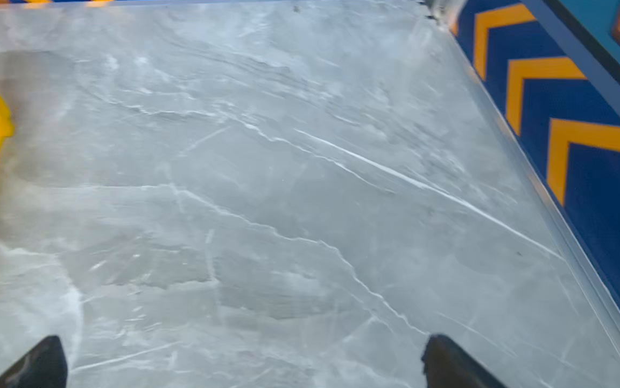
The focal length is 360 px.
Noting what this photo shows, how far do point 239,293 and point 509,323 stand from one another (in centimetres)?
19.3

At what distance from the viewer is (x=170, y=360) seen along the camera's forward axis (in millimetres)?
242

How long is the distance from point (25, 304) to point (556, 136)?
49.3cm

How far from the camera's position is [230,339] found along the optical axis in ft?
0.838

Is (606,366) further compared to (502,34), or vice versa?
(502,34)

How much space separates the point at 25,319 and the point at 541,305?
0.369m

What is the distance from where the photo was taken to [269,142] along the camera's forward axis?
338mm

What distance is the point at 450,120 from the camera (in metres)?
0.388

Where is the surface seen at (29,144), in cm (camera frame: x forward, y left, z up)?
(28.8, 25.4, 4.1)

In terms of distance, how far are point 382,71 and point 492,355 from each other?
259 mm

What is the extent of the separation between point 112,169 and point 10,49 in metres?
0.206

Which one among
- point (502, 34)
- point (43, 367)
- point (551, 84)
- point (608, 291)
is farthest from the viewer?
point (502, 34)

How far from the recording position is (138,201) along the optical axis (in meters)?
0.285

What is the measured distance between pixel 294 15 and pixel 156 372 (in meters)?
0.380

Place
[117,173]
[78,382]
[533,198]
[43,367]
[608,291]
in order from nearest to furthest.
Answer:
[43,367] < [78,382] < [117,173] < [533,198] < [608,291]

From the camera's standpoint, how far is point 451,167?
0.359 metres

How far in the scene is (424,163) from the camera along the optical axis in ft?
1.171

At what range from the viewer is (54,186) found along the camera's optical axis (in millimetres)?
275

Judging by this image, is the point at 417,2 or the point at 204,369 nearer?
the point at 204,369

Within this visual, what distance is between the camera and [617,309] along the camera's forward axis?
0.377 m

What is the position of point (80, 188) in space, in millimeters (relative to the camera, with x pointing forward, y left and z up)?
(279, 194, 3)

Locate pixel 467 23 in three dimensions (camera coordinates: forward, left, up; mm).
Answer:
(504, -205, 214)
